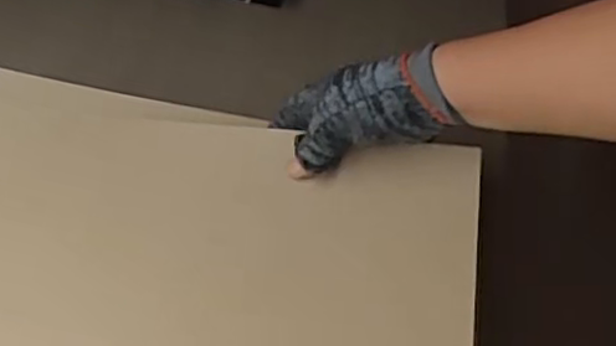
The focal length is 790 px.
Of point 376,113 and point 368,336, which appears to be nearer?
point 376,113

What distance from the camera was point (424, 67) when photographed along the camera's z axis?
520 mm

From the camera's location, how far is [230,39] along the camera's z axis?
0.793 m

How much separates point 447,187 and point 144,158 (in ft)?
0.754

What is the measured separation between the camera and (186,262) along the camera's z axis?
2.086ft

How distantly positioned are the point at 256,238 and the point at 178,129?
0.109 meters

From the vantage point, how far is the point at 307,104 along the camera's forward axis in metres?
0.579

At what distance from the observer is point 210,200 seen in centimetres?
62.1

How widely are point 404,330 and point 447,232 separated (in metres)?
0.089

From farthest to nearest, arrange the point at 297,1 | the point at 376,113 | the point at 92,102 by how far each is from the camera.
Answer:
the point at 297,1, the point at 92,102, the point at 376,113

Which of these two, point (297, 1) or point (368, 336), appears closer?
point (368, 336)

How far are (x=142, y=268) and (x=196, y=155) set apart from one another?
0.105m

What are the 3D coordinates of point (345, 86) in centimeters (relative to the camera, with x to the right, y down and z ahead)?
(2.6, -6.0, 54.0)

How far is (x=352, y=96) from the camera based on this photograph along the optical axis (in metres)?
0.534

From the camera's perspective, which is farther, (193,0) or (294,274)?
(193,0)

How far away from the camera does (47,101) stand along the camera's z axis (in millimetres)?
587

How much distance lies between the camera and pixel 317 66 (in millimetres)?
817

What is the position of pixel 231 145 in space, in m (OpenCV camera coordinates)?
(-0.058, -0.021, 0.598)

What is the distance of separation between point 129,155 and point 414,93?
8.81 inches

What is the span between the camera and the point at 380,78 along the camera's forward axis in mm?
533

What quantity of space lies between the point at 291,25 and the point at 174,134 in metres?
0.235

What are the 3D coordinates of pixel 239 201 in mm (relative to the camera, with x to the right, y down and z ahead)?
(-55, 22, 621)

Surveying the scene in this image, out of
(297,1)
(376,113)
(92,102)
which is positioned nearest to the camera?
(376,113)
